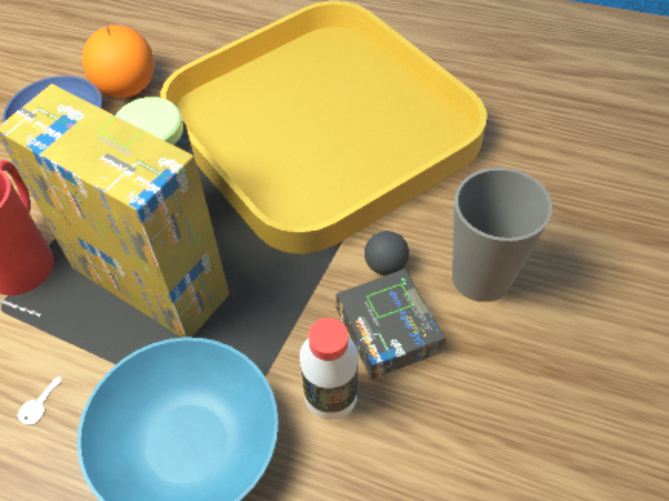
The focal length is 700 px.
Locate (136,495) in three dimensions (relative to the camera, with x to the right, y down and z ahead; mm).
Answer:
(-159, 197, 546)

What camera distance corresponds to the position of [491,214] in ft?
2.157

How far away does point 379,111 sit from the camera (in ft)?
2.692

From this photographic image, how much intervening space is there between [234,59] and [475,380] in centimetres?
48.5

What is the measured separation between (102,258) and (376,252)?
25.0cm

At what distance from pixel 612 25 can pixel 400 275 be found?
47.6 cm

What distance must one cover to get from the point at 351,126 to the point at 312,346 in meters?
0.355

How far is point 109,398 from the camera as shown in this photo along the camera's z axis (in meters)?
0.582

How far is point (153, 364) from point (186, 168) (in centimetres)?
18.5

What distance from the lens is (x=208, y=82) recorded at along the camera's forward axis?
858mm

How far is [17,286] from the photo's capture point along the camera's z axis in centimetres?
67.2

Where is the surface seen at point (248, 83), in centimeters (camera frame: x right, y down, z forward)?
(-10.4, -19.9, 85.4)

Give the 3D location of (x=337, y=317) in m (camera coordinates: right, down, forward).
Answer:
(0.003, 0.063, 0.662)

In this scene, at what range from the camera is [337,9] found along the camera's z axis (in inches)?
35.17

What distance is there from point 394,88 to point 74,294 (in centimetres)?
43.2

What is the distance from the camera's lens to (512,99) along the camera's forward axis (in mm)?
832

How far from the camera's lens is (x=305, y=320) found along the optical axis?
66.0 centimetres

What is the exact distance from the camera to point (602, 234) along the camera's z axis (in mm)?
715
